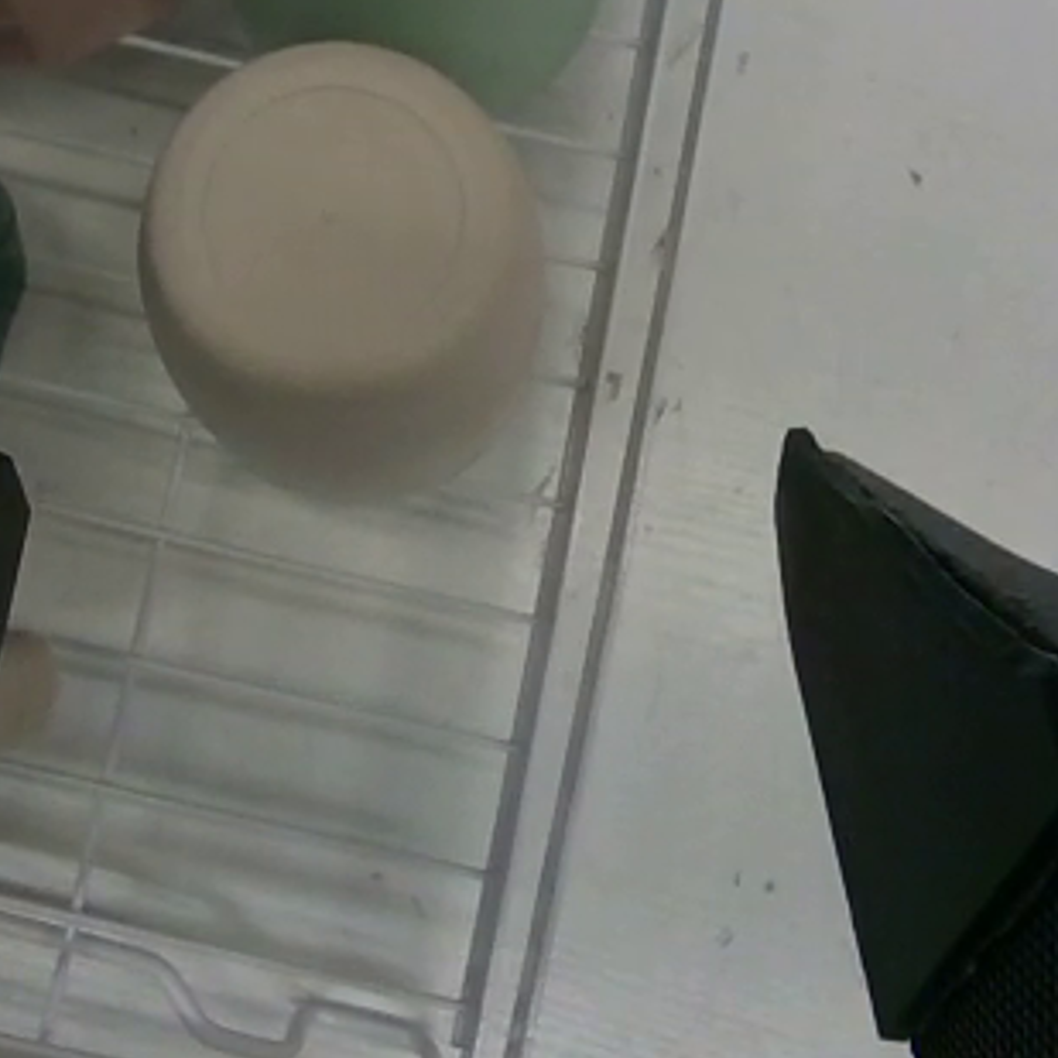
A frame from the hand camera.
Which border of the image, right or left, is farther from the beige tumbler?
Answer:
Right.
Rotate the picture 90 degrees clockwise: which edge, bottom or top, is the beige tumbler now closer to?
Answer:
Top.
